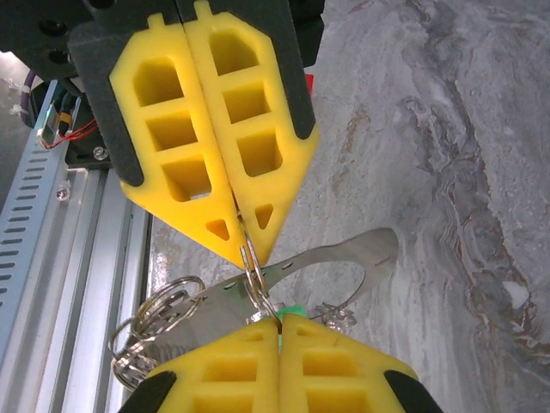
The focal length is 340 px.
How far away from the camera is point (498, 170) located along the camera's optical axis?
0.32 metres

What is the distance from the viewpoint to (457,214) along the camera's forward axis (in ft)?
0.98

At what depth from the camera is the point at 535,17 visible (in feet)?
1.49

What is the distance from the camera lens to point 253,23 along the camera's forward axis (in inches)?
3.17

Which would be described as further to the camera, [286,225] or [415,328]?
[286,225]

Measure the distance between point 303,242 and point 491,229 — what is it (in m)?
0.17

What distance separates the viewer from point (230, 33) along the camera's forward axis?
0.263ft

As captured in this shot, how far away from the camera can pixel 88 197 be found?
1.013ft

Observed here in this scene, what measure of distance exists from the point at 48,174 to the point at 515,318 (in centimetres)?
42.5

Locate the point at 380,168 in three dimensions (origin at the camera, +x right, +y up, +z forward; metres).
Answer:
(0.101, 0.037, 0.325)

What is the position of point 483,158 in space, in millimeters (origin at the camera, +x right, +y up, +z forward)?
(206, 48, 331)

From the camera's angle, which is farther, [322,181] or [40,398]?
[322,181]

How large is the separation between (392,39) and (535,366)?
38.3 centimetres

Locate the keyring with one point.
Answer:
[348, 251]

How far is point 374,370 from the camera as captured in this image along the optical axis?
63mm

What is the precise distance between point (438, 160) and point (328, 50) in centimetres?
19.7

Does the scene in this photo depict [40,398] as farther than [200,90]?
Yes

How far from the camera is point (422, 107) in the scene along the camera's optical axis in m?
0.37
